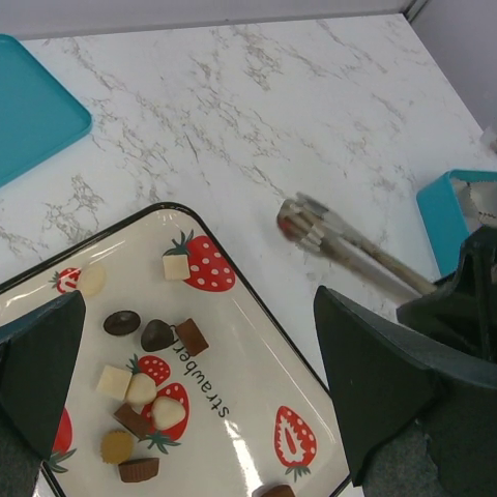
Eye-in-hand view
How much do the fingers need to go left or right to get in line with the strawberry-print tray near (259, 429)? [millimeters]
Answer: right: 60 mm
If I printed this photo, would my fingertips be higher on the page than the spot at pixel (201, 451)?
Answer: yes
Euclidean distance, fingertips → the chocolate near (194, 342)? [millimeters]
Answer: roughly 277 mm
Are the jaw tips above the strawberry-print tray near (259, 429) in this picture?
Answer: yes
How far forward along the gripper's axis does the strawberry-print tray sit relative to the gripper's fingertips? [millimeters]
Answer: roughly 41 mm
